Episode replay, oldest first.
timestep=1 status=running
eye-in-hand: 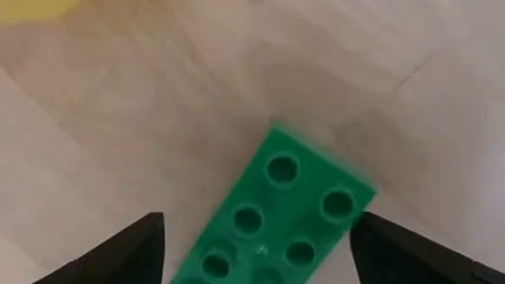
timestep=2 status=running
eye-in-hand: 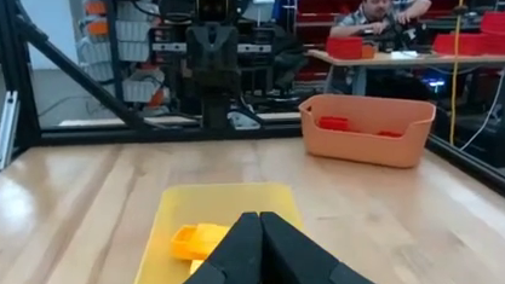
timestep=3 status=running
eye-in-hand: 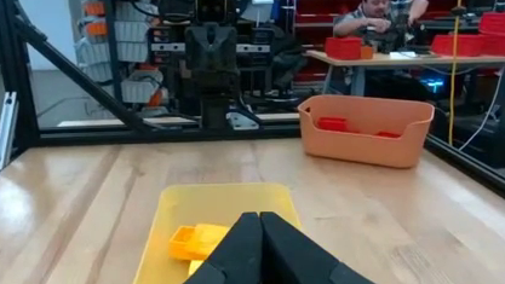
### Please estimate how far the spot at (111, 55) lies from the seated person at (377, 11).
1.806 metres.

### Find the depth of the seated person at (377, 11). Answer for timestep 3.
2.659 metres.

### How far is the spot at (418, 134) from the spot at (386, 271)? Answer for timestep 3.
0.279 metres.

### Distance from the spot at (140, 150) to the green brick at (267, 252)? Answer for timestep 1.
0.049 metres.

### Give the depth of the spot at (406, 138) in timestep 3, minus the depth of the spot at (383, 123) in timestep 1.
0.477 metres.

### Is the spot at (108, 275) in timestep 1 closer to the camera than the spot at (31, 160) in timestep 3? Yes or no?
Yes.

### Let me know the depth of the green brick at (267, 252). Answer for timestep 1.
0.104 metres.

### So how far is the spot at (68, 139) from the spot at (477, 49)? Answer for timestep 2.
2.656 metres.

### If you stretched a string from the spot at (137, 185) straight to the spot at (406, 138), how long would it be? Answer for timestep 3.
0.395 metres.

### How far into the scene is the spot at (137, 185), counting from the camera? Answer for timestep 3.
0.546 metres.

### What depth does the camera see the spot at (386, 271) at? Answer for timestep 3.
0.372 metres.

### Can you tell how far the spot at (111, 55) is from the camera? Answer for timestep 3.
2.655 metres.

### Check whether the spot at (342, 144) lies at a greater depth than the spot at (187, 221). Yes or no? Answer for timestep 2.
Yes.

